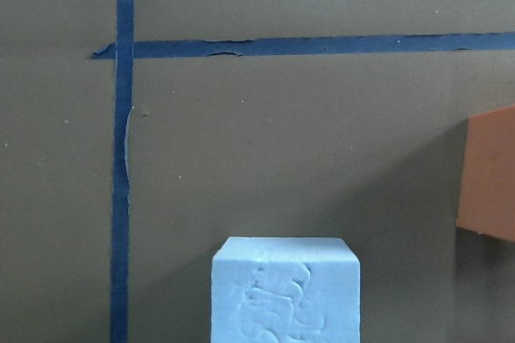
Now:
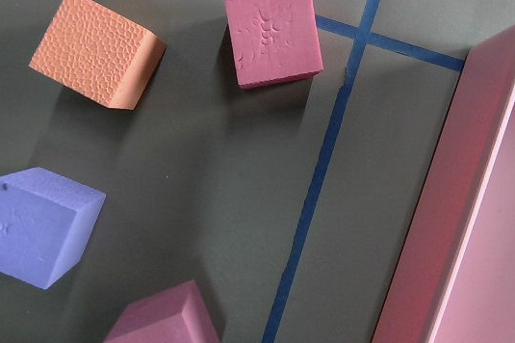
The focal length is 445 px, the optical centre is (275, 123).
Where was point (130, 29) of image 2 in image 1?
out of view
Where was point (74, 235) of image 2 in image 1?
out of view
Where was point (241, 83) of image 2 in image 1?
out of view
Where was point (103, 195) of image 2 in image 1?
out of view
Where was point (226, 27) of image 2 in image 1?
out of view
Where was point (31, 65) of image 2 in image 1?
out of view
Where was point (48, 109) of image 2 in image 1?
[448, 283]
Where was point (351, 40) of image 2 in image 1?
out of view
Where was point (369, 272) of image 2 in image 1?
out of view
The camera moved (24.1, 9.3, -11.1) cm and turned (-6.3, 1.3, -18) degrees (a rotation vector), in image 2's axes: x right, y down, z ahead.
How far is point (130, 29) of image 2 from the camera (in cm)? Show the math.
In image 1: out of view, so can't triangulate
Estimated depth ≈ 29.9 cm
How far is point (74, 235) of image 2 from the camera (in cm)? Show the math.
In image 1: out of view, so can't triangulate
Estimated depth ≈ 32.0 cm
